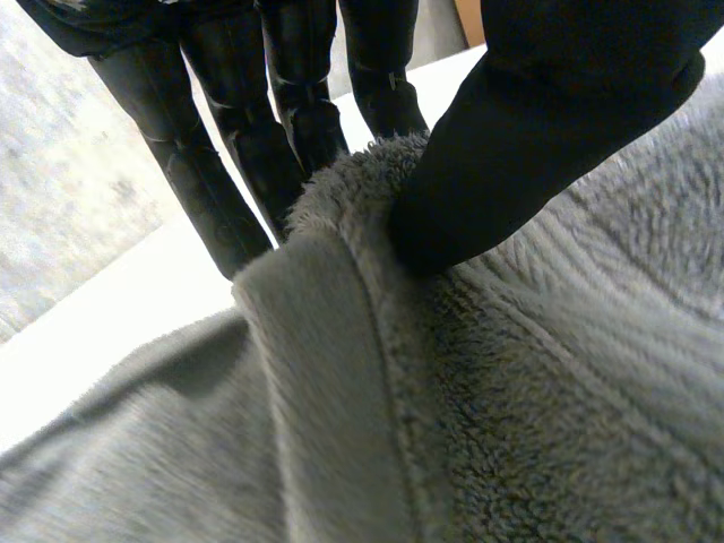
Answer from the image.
Seen from the camera, the point at 1,371 lies at a depth of 44.9 cm.
Seen from the camera, the point at 27,233 lies at a depth of 52.2 cm.
Seen from the camera, the point at 16,123 lies at a depth of 51.3 cm.
Seen from the camera, the point at 13,326 lies at a depth of 51.3 cm.
Seen from the camera, the point at 53,89 lies at a depth of 53.9 cm.
Seen from the camera, the point at 93,337 lies at a depth of 43.0 cm.
